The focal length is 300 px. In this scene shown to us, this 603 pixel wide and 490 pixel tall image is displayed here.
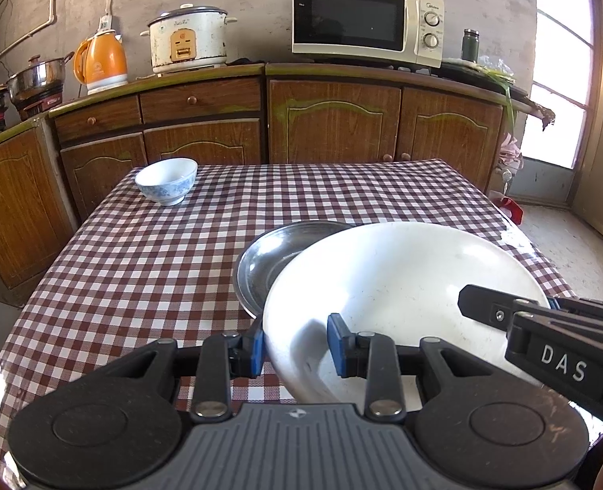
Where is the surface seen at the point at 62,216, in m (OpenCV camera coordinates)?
(-0.914, -0.115, 0.859)

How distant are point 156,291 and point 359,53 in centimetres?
80.9

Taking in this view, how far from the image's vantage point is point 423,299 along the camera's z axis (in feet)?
0.580

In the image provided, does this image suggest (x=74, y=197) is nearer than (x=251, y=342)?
No

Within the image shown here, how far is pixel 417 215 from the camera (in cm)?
53.6

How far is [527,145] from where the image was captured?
1451 mm

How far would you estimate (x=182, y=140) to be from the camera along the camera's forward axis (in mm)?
801

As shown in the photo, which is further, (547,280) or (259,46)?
(259,46)

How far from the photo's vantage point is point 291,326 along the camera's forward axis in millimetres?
143

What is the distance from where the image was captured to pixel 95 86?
0.742m

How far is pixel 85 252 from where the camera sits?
1.357ft

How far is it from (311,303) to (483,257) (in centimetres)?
11.1

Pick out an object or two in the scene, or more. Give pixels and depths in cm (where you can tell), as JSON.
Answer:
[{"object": "blue-patterned bowl", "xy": [167, 181]}, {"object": "steel plate", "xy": [269, 260], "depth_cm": 40.7}, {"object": "desk", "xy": [142, 268], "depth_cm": 40.0}, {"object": "white plate", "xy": [400, 284], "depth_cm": 18.4}]

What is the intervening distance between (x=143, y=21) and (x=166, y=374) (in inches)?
58.44

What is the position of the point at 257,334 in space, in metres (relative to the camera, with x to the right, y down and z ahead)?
(-0.018, 0.037, 0.117)

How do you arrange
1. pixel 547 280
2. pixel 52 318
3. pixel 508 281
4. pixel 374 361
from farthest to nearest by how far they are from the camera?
1. pixel 547 280
2. pixel 52 318
3. pixel 508 281
4. pixel 374 361

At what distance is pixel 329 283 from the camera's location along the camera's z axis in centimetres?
17.7

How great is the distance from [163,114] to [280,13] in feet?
2.243
